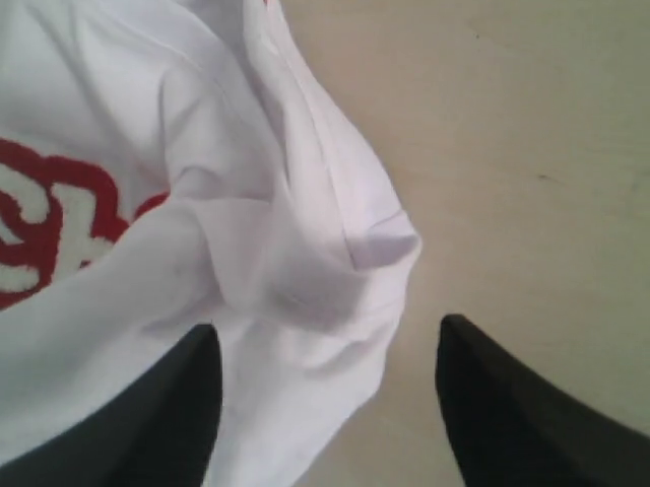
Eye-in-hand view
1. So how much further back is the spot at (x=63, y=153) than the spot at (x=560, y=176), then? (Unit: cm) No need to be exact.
8 centimeters.
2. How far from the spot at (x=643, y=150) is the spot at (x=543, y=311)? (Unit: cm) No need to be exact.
6 centimeters.
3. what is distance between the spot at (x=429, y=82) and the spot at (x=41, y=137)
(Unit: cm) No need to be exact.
18 centimeters.
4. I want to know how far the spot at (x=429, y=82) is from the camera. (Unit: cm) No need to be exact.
18 centimeters.
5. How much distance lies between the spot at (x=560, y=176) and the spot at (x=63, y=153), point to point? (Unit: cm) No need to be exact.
21 centimeters.
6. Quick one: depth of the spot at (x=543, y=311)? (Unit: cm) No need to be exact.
16 centimeters.
